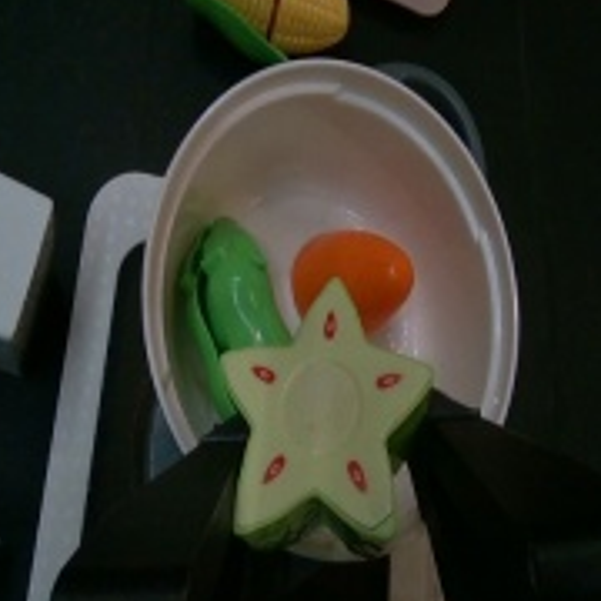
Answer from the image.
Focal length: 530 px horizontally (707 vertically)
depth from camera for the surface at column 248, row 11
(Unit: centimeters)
27 centimeters
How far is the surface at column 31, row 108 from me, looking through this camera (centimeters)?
26 centimeters
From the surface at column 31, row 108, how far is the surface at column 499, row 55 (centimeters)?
27 centimeters
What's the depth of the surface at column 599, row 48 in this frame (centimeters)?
35 centimeters
